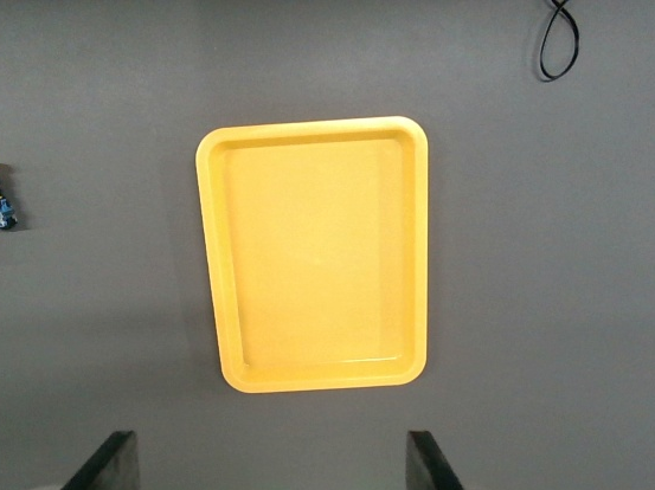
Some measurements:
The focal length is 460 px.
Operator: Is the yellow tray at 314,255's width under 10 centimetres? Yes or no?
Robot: no
